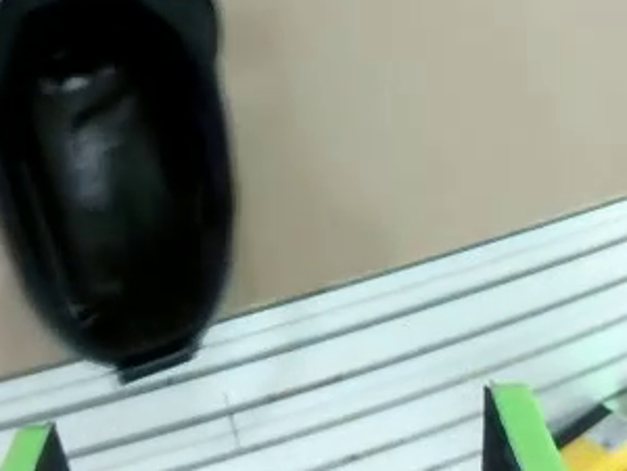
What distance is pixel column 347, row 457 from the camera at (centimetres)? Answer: 49 cm
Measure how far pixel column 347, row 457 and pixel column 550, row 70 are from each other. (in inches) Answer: 11 in
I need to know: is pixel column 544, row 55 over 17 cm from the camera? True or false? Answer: True
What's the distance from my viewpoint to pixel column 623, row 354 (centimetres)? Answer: 54 cm
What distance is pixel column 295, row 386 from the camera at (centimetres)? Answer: 47 cm
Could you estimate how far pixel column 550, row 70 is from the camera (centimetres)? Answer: 33 cm
